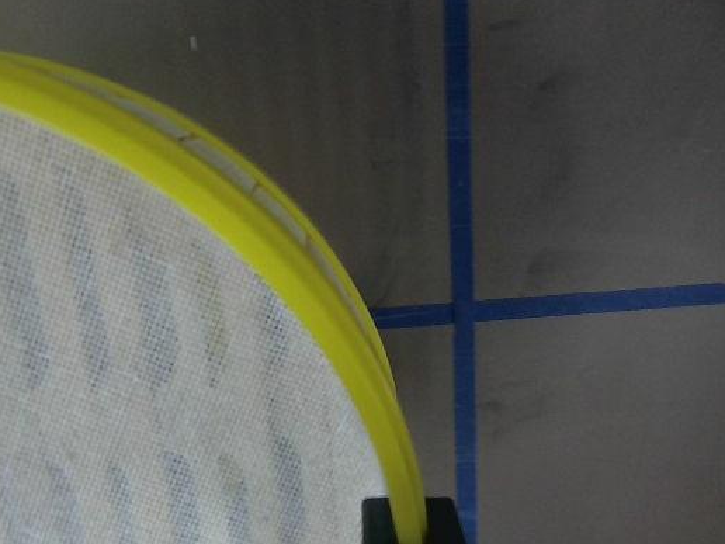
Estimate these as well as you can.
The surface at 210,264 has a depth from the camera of 14.8 centimeters.
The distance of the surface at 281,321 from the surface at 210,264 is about 2.1 centimeters.
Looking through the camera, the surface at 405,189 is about 27.8 centimeters away.
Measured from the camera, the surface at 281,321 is 15.0 centimeters away.
